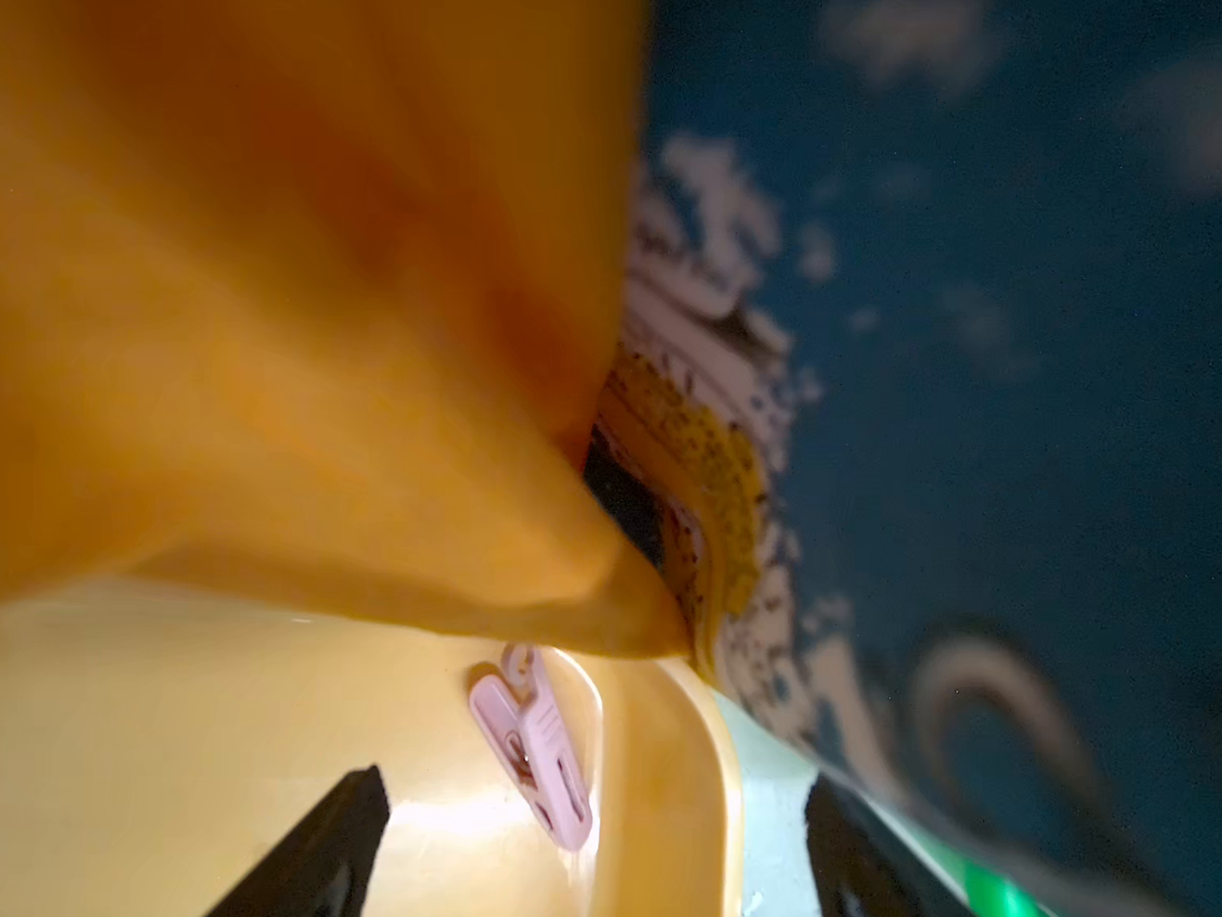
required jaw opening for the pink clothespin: 0.023 metres
